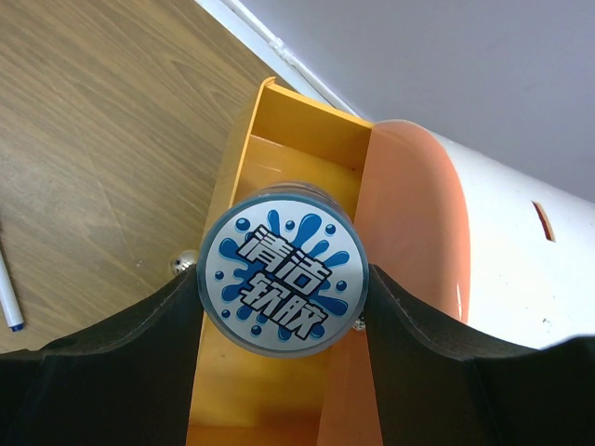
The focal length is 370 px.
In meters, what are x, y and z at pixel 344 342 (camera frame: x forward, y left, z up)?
(0.196, -0.024, -0.063)

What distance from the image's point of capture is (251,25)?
390 mm

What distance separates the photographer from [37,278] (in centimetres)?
29.9

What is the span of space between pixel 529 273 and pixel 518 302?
1.6 cm

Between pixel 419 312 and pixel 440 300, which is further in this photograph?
pixel 440 300

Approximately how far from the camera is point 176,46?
35.3cm

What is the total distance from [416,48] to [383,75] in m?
0.048

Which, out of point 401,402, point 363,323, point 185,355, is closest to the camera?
point 401,402

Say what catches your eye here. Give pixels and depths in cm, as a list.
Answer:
- blue splash-patterned lid (285, 269): 12.7 cm

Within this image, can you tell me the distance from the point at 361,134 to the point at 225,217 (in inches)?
5.47

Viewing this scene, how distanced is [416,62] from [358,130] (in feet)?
0.485

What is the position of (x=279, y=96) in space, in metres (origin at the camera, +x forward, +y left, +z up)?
(0.206, 0.012, 0.073)

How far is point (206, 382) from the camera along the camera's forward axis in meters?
0.252

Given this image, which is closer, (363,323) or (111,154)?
(363,323)

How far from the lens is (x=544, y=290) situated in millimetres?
158

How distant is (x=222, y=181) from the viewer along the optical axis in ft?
0.726

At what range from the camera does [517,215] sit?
167 millimetres

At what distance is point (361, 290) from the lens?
13.0cm
